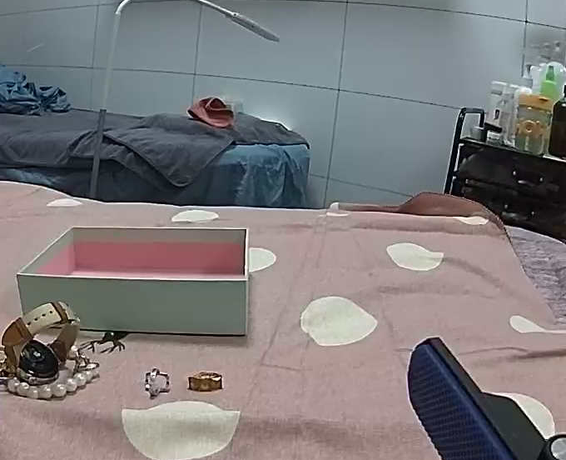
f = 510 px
The z-distance from the camera to the surface at (270, 50) is 1.73 m.
The range from the camera to the surface at (512, 432) is 0.08 m.
Measured in 3D, the distance from the surface at (223, 174) to the surface at (270, 50) is 0.74 m.
